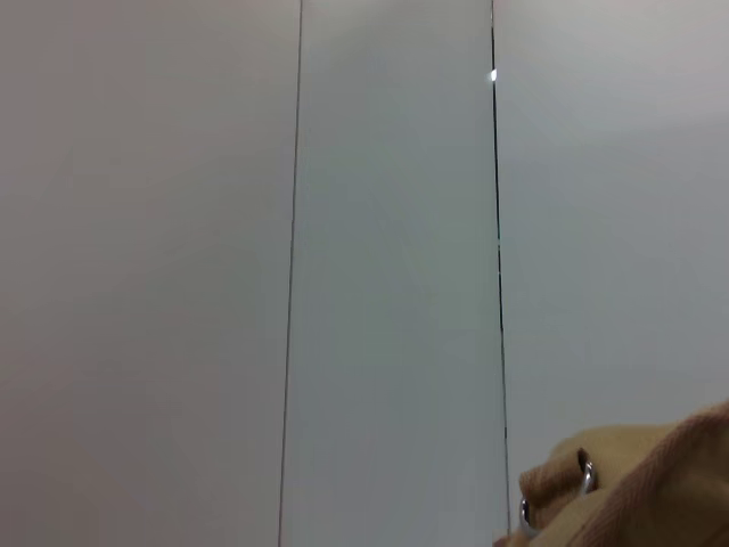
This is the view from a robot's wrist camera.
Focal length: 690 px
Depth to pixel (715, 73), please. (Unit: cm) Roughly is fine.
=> Approximately 84 cm.
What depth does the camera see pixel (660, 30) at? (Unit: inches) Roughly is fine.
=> Pixel (660, 30) sits about 35 in away.
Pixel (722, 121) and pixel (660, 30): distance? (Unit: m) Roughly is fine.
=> Approximately 0.15 m.
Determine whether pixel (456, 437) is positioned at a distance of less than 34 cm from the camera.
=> no
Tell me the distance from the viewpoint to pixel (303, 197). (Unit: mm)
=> Its depth is about 607 mm.
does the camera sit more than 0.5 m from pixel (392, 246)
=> yes
